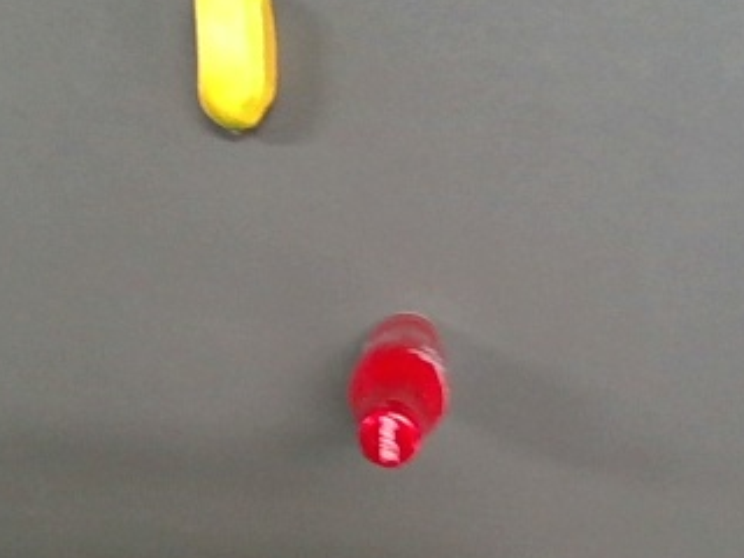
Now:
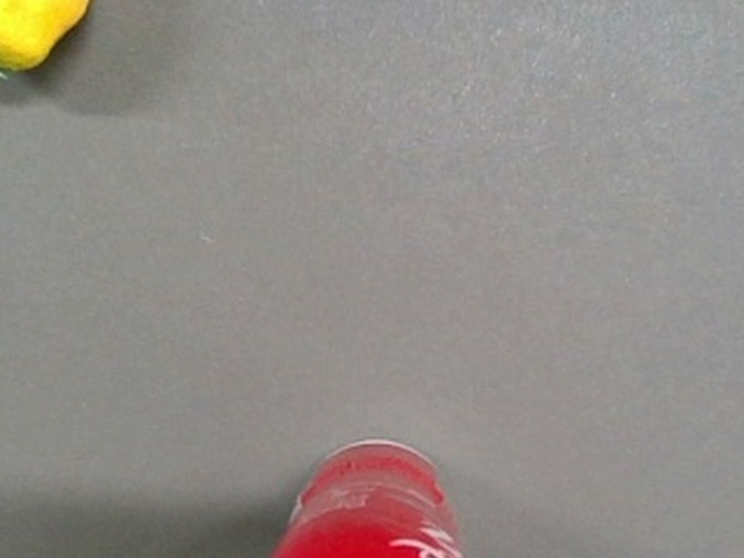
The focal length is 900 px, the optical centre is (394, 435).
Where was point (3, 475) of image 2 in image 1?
[237, 334]
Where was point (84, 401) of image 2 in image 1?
[277, 293]
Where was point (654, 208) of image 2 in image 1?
[574, 178]
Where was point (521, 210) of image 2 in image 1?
[502, 183]
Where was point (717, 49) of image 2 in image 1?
[605, 90]
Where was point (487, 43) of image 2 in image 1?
[480, 95]
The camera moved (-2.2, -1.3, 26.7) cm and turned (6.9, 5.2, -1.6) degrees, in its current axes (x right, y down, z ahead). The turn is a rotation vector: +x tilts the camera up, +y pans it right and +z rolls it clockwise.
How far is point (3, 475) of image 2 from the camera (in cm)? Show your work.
In image 1: (237, 334)
Lens distortion: small
With the camera's turn undone = (237, 334) rotated by (-6.9, -5.2, 1.6) degrees = (154, 436)
Shift in x = 154 - 3 = 151 px
Pixels from centre = 154 - 394 = -240 px
Depth = (focal length * move right - pixels from centre * move ahead) / shift = (900 * (-2.2) - (-240) * 26.7) / 151 = (-1980 - (-6408)) / 151 = 4428 / 151 = 29.3 cm
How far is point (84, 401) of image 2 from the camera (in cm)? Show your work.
In image 1: (277, 293)
Lens distortion: small
With the camera's turn undone = (277, 293) rotated by (-6.9, -5.2, 1.6) degrees = (197, 397)
Shift in x = 197 - 84 = 113 px
Pixels from centre = 197 - 394 = -197 px
Depth = (focal length * move right - pixels from centre * move ahead) / shift = (900 * (-2.2) - (-197) * 26.7) / 113 = (-1980 - (-5259.9)) / 113 = 3279.9 / 113 = 29.0 cm
